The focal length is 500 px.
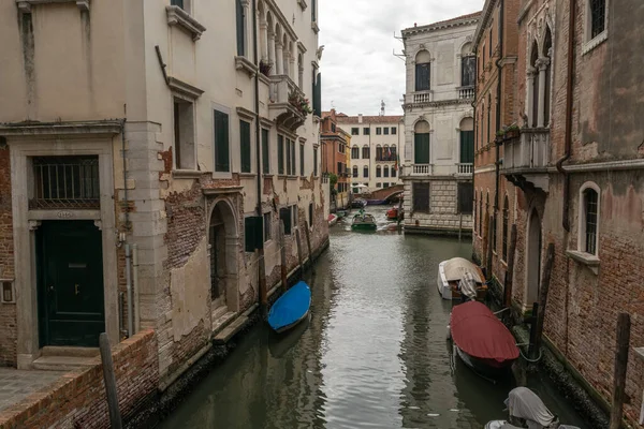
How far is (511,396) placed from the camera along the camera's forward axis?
20.1 feet

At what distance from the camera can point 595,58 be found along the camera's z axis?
6691 millimetres

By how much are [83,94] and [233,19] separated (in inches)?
177

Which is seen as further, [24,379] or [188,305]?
[188,305]

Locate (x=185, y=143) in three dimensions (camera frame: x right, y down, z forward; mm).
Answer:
(-2249, -1173, 8195)

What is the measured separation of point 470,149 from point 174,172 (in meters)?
22.9

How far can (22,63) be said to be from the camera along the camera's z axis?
6699 mm

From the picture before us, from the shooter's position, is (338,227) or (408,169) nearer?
(408,169)

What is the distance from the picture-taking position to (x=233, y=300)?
412 inches

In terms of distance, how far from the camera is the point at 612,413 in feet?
17.8

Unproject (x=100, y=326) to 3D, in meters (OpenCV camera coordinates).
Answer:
(-3.20, 1.62, 7.20)

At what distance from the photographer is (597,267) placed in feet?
21.4

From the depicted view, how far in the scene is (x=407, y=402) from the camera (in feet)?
26.0

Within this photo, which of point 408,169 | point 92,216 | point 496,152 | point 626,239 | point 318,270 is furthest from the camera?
point 408,169

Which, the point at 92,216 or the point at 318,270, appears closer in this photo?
the point at 92,216

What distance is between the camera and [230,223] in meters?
10.2

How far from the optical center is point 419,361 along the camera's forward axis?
9.61 meters

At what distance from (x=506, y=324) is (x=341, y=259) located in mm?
10712

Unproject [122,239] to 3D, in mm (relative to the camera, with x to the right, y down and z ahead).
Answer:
(-2659, 337, 6660)

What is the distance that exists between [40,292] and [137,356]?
204cm

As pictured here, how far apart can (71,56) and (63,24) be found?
0.43 metres

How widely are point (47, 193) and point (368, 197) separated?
167 ft

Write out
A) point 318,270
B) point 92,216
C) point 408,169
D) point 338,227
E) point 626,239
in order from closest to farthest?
point 626,239 < point 92,216 < point 318,270 < point 408,169 < point 338,227
